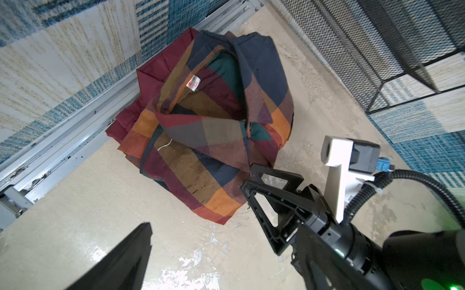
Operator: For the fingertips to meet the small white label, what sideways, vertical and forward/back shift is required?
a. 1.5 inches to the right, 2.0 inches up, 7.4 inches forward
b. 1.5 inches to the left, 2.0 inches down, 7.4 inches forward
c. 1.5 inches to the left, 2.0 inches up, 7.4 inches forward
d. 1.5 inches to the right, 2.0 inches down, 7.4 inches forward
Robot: c
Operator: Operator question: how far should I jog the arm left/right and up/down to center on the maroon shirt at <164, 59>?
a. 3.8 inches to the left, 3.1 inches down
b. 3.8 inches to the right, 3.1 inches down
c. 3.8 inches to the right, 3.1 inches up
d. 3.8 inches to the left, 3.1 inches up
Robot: d
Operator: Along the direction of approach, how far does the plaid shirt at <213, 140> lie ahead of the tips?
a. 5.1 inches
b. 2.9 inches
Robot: a
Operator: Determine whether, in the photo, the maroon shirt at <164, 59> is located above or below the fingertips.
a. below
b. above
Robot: b
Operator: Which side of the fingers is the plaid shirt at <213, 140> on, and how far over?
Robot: 0.4 inches to the left
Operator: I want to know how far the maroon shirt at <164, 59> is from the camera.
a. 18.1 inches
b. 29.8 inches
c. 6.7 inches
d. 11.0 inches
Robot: d
